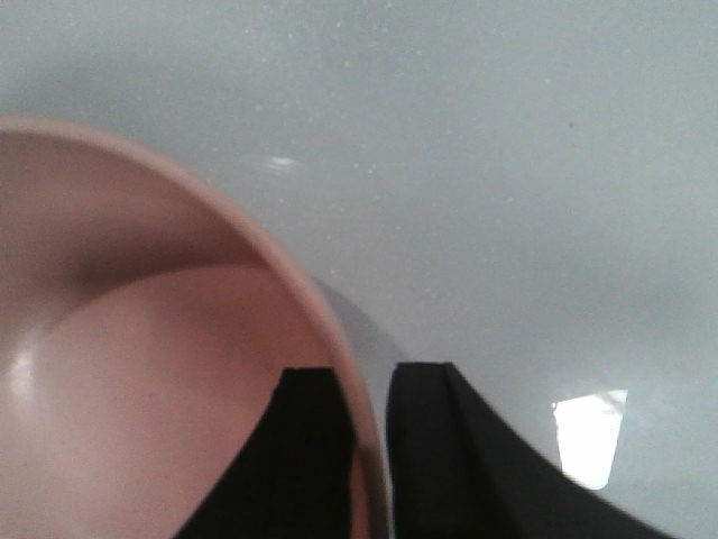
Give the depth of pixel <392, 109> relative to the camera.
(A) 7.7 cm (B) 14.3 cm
(B)
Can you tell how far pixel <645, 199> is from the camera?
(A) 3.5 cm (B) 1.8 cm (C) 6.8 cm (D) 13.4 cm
(D)
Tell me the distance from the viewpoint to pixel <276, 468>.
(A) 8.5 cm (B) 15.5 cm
(A)
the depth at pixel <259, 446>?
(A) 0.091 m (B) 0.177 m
(A)
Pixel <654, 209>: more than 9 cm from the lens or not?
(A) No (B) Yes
(B)
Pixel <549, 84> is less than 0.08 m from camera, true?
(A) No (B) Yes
(A)
